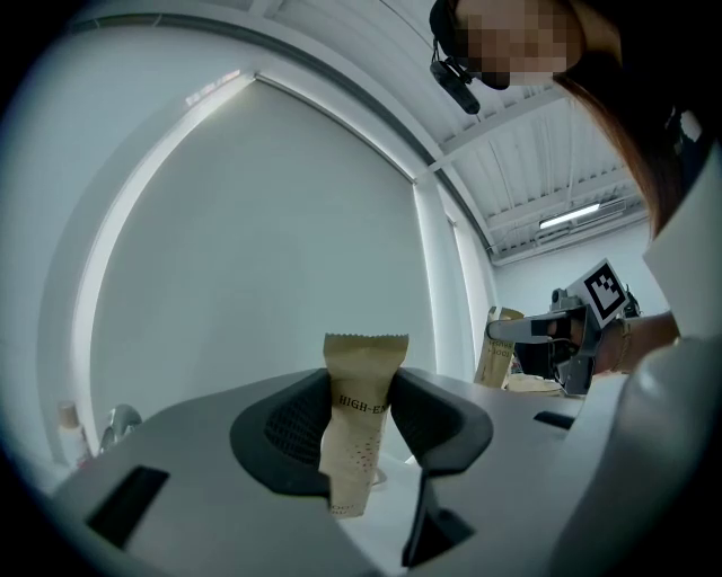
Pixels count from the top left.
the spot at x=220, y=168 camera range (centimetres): 43.4
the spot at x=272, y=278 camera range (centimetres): 51.4
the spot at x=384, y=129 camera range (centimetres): 105.3
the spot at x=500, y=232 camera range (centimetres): 270.9
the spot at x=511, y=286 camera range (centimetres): 312.3
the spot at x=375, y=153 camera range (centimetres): 119.6
